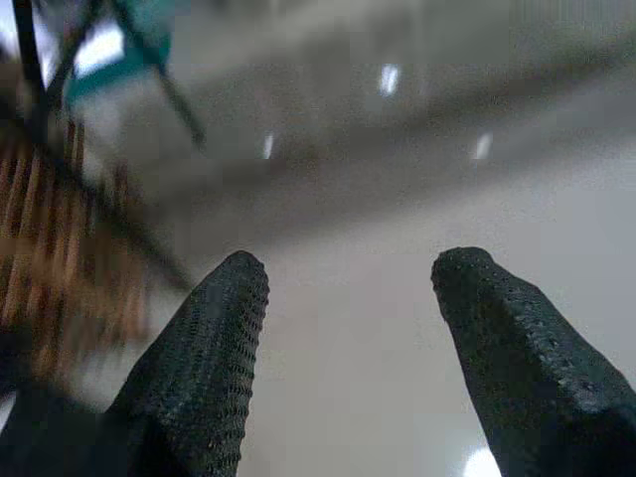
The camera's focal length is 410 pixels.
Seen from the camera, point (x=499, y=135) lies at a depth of nine hundred thirty-five millimetres.
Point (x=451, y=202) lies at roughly eight hundred eighty-four millimetres from the camera.
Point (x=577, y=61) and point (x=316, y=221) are seven hundred forty-eight millimetres apart.
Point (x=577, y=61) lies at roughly nine hundred seventy-eight millimetres from the camera.
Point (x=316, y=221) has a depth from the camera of nine hundred fifty-one millimetres.
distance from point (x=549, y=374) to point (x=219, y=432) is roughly fifty-one millimetres
